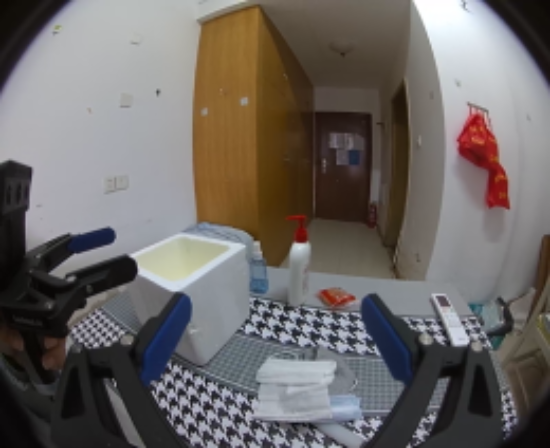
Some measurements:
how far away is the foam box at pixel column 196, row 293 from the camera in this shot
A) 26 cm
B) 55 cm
A
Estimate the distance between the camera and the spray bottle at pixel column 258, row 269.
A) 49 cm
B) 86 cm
A
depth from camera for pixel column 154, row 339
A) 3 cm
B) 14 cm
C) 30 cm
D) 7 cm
D
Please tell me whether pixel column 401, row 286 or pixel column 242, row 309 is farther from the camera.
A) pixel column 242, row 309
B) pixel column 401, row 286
B
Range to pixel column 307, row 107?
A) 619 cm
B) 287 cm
B
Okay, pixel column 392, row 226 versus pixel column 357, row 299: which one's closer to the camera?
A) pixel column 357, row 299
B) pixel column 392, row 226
A
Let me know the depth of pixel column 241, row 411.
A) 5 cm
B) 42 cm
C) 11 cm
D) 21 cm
D
